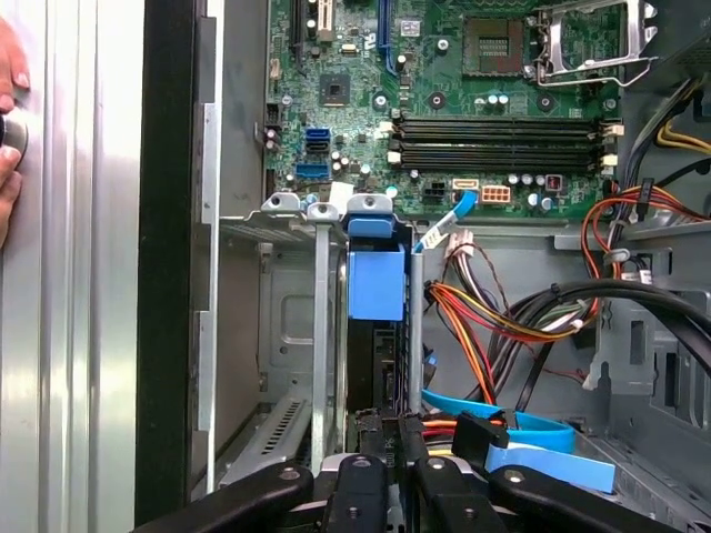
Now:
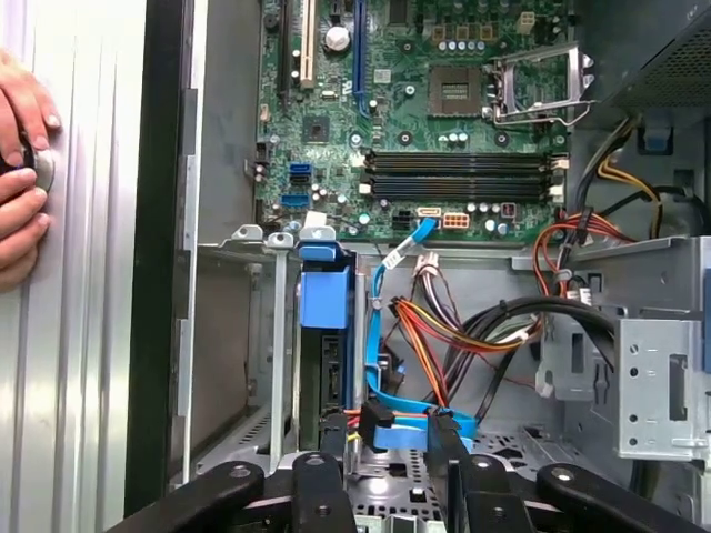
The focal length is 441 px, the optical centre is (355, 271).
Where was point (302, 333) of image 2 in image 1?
[349, 324]
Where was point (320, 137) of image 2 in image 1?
[339, 98]
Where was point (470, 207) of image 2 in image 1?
[512, 178]
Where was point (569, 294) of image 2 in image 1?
[625, 277]
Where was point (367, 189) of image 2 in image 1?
[396, 157]
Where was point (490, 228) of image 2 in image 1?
[533, 202]
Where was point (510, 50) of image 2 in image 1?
[556, 1]
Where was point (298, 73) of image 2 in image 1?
[315, 23]
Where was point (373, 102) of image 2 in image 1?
[402, 58]
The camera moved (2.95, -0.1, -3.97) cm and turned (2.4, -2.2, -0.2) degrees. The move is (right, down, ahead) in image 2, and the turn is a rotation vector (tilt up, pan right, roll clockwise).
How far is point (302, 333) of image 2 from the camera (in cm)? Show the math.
Same point in image 1: (349, 324)
Lens distortion: small
With the camera's turn undone = (349, 324) rotated by (-2.4, 2.2, 0.2) degrees = (366, 343)
Shift in x = 366 − 302 = 64 px
Pixels from centre = 366 − 355 = 11 px
Depth = (focal length × move right − pixels from centre × move ahead) / shift = (441 × 2.95 − 11 × (-3.97)) / 64 = (1300.95 − (-43.67)) / 64 = 1344.62 / 64 = 21.0 cm
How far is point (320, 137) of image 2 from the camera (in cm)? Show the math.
Same point in image 1: (339, 98)
Lens distortion: small
With the camera's turn undone = (339, 98) rotated by (-2.4, 2.2, 0.2) degrees = (357, 119)
Shift in x = 357 − 320 = 37 px
Pixels from centre = 357 − 355 = 2 px
Depth = (focal length × move right − pixels from centre × move ahead) / shift = (441 × 2.95 − 2 × (-3.97)) / 37 = (1300.95 − (-7.94)) / 37 = 1308.89 / 37 = 35.4 cm
